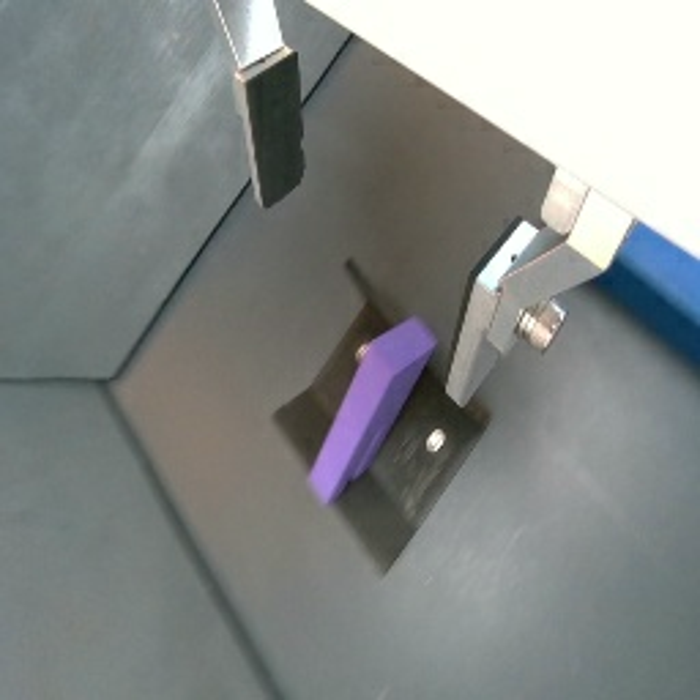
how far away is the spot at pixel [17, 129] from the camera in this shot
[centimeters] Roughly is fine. 34 cm
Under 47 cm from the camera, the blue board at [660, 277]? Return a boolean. true
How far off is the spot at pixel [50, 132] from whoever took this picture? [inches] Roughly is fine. 14 in
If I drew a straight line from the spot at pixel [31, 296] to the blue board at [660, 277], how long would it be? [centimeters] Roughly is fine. 49 cm
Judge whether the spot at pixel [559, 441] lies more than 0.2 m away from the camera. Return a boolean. true
